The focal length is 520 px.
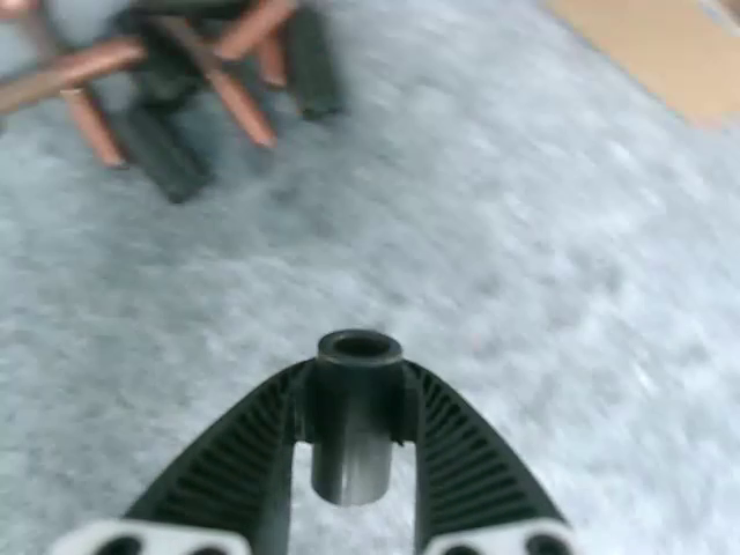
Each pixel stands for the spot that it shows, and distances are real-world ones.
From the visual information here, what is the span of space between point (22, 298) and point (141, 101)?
0.084 m

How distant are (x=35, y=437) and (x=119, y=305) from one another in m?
0.057

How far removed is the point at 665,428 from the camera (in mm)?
205

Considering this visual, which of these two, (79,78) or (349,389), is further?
(79,78)

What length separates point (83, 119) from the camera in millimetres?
183

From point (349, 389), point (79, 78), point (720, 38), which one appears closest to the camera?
point (349, 389)

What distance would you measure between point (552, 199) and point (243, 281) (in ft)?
0.402

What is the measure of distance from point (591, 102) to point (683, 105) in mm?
33

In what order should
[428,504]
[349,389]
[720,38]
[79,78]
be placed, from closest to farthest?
[428,504]
[349,389]
[720,38]
[79,78]

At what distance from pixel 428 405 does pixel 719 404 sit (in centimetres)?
16.0

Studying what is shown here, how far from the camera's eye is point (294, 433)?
107 millimetres

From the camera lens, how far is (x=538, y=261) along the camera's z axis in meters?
0.203

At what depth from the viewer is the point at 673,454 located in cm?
20.5

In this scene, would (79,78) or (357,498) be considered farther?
(79,78)

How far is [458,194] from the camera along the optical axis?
0.201m

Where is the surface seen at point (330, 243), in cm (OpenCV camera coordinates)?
(-2.0, -1.3, 19.8)

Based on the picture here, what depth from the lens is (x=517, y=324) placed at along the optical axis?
0.662 ft

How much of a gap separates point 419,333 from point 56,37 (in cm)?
17.3

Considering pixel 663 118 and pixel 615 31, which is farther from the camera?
pixel 663 118

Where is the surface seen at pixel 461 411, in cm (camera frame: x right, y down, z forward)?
(1.6, 2.7, 10.5)

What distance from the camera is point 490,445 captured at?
9.5 centimetres

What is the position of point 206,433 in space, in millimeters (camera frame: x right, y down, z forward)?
(-32, 28, 94)

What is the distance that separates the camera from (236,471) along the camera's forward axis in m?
0.087
